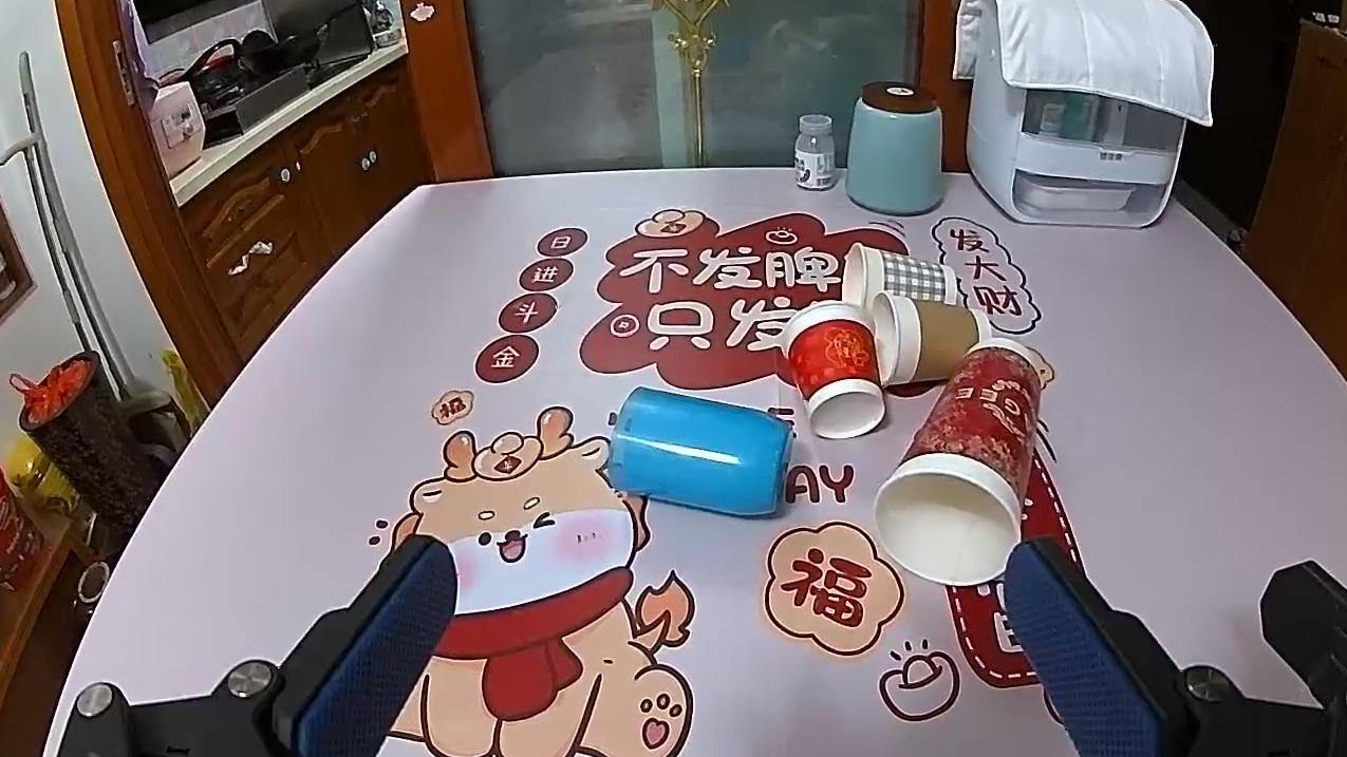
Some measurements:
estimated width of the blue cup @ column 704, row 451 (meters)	0.07
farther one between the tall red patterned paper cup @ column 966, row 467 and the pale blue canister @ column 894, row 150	pale blue canister
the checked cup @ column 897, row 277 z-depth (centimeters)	52
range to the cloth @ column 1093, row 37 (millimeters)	554
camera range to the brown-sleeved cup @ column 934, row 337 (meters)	0.47
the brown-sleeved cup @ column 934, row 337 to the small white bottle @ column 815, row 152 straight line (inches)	15
